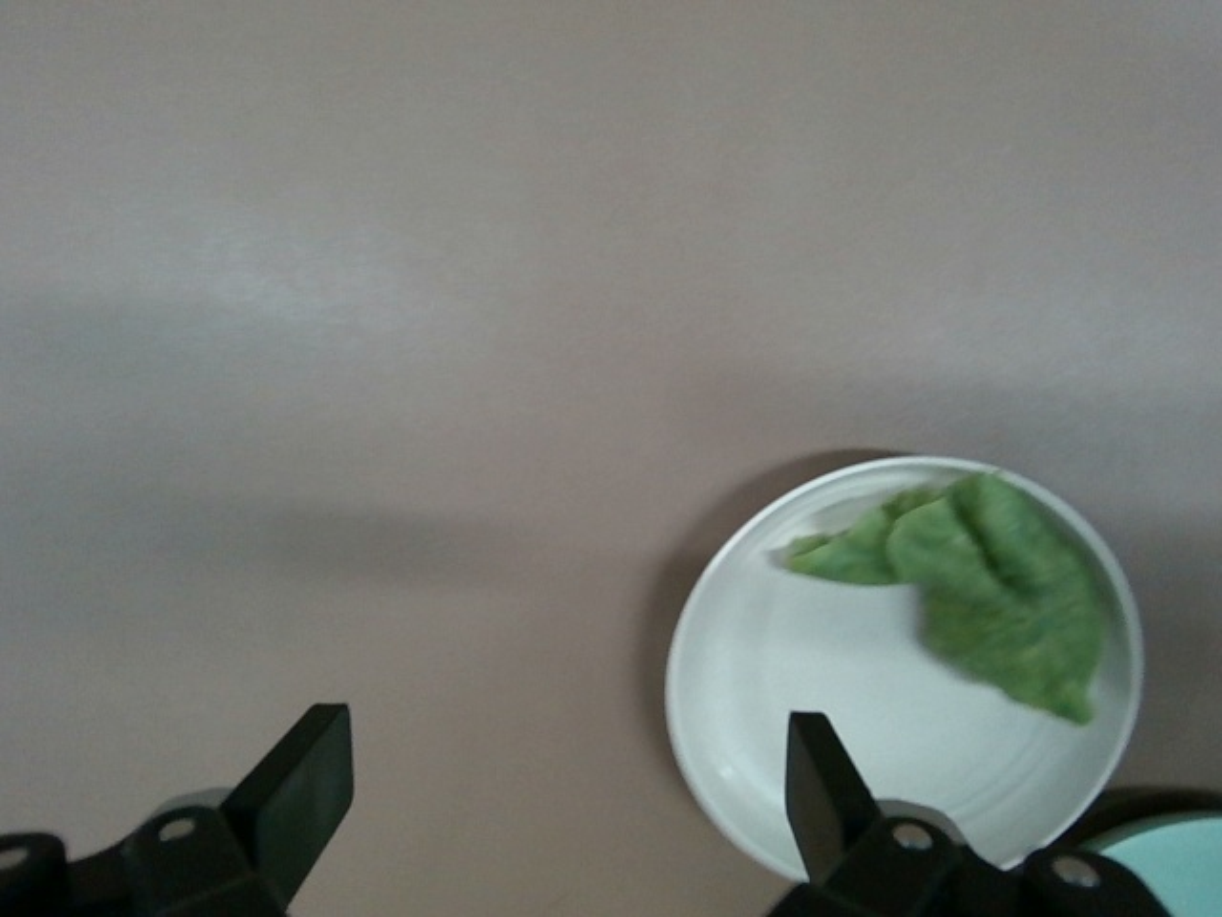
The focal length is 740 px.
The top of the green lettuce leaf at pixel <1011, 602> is four centimetres above the work surface.
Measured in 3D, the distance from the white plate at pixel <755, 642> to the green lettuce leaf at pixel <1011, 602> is ten centimetres.
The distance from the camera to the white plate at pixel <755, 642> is thirty-three centimetres.
